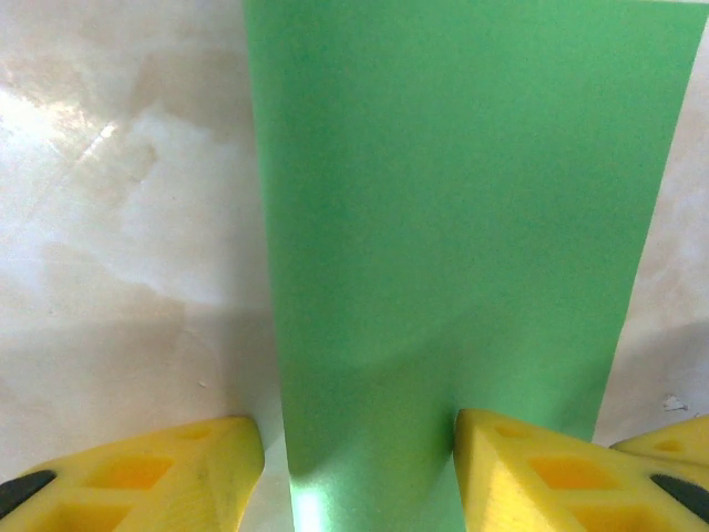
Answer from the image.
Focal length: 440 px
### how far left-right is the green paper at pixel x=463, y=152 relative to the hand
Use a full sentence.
Centering the tool tip on the green paper at pixel x=463, y=152 calls for a sideways translation of 0.020 meters to the right.

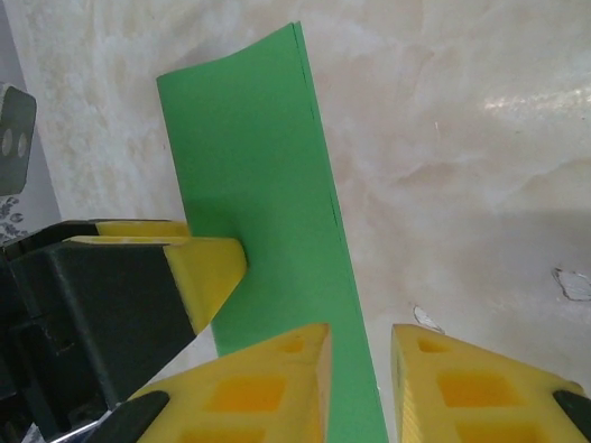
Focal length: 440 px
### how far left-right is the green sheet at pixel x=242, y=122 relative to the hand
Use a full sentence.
Centering the tool tip on the green sheet at pixel x=242, y=122 calls for a sideways translation of 0.048 meters to the left.

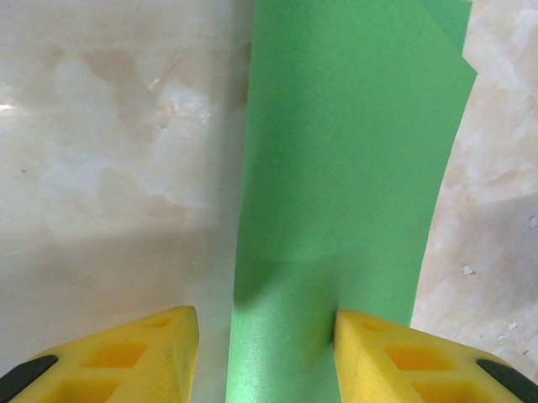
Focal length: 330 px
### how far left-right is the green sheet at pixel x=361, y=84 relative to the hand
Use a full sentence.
Centering the tool tip on the green sheet at pixel x=361, y=84 calls for a sideways translation of 0.024 meters to the right.

